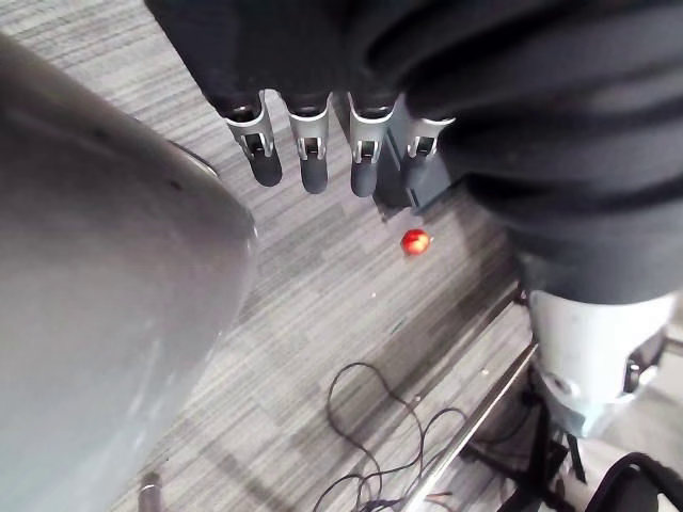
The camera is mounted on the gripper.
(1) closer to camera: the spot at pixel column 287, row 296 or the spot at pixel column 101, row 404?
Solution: the spot at pixel column 101, row 404
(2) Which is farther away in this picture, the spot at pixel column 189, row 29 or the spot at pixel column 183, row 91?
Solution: the spot at pixel column 183, row 91
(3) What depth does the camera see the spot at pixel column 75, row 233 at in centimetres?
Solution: 8.1 centimetres
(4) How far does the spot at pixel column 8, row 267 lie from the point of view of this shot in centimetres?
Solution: 6.8 centimetres
